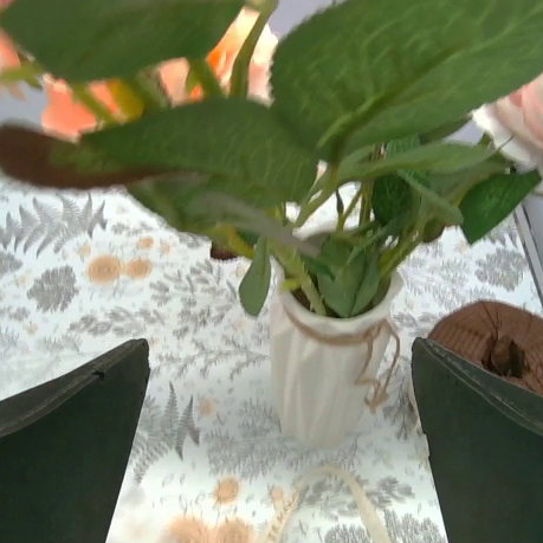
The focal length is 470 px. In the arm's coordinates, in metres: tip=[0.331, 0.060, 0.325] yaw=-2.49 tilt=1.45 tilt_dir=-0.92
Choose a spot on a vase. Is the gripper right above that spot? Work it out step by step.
Vase: at (325, 357)
Spot straight below the gripper: (289, 504)
Offset right in the image ~ 0.023 m
Offset up in the image ~ 0.049 m
Image right, in the arm's axes = (cos(yaw), sin(yaw)) = (cos(-2.49), sin(-2.49)) = (-0.795, -0.606)
Image up, in the arm's axes = (-sin(yaw), cos(yaw)) = (0.606, -0.795)
Move = offset right * image right + offset up * image up = 0.023 * (-0.795, -0.606) + 0.049 * (0.606, -0.795) = (0.011, -0.053) m
Goal = tip + move = (0.331, 0.060) + (0.011, -0.053) = (0.342, 0.007) m
Distance to move = sqrt(0.011**2 + (-0.053)**2) = 0.054 m
Lined up (within 0.02 m)? 0.054 >= 0.02, so no
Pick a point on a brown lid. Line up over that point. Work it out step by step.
Brown lid: at (497, 336)
Spot straight below the gripper: (289, 504)
Offset right in the image ~ 0.168 m
Offset up in the image ~ 0.107 m
Image right, in the arm's axes = (cos(yaw), sin(yaw)) = (cos(-2.49), sin(-2.49)) = (-0.795, -0.606)
Image up, in the arm's axes = (-sin(yaw), cos(yaw)) = (0.606, -0.795)
Move = offset right * image right + offset up * image up = 0.168 * (-0.795, -0.606) + 0.107 * (0.606, -0.795) = (-0.069, -0.187) m
Goal = tip + move = (0.331, 0.060) + (-0.069, -0.187) = (0.262, -0.127) m
Distance to move = sqrt((-0.069)**2 + (-0.187)**2) = 0.199 m
Lined up already (within 0.02 m)? 0.199 >= 0.02, so no
